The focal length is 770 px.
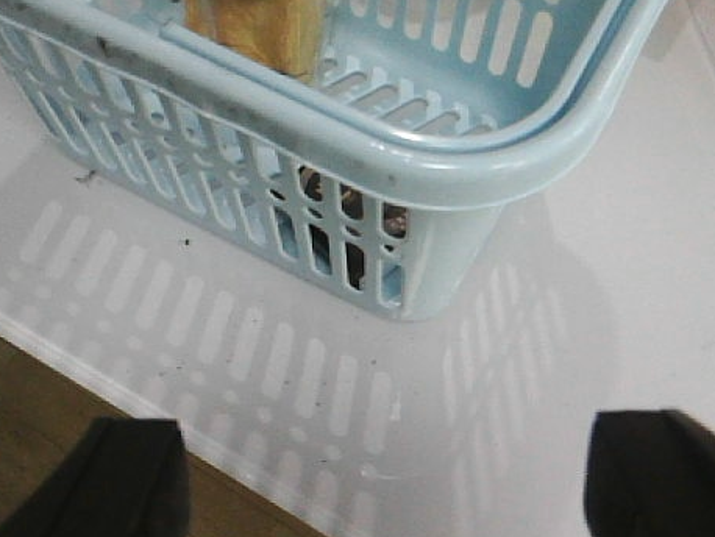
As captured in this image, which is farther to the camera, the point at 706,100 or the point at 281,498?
the point at 706,100

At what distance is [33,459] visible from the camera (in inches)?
45.51

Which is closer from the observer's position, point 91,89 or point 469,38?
point 91,89

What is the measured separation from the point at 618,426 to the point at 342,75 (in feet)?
1.345

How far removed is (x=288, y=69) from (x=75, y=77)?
0.452 feet

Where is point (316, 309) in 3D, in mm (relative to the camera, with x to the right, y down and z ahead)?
(-22, 22, 412)

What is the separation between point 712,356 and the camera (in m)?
0.404

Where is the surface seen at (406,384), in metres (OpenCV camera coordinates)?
(0.025, 0.060, 0.393)

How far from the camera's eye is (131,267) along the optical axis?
422 millimetres

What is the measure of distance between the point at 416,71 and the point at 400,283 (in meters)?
0.162

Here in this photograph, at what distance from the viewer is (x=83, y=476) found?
9.5 cm

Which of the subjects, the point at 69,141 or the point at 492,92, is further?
the point at 492,92

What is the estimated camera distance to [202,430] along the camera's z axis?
0.380m

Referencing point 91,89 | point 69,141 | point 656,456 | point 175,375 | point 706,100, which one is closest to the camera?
point 656,456

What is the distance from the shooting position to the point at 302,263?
394mm

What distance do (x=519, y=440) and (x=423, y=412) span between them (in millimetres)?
49

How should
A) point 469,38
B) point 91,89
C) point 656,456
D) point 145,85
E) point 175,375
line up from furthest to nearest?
point 469,38 → point 175,375 → point 91,89 → point 145,85 → point 656,456

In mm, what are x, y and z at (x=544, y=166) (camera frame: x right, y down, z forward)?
(58, -32, 237)

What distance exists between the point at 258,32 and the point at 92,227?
14.3cm

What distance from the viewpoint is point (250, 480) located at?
14.54 inches

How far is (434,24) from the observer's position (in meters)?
0.455

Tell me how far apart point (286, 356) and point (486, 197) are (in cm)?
19.0

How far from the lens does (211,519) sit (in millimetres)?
1116
